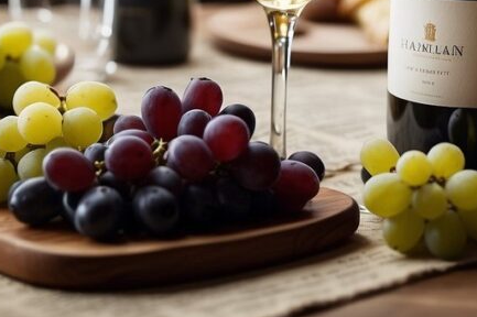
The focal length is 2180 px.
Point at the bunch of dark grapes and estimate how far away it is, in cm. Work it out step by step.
Location: (170, 171)
Opposite edges: (9, 194), (321, 160)
Size in pixels = sqrt((321 - 9)**2 + (194 - 160)**2) = 314 px
True size ~ 15.6 cm
Distance = focal length * true size / size in pixels = 2180 * 15.6 / 314 = 108.3 cm
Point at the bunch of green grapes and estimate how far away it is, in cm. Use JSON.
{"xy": [21, 134], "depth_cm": 113.0}
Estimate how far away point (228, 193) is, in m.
1.093
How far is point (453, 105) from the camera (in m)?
1.191
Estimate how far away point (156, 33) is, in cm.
152.4
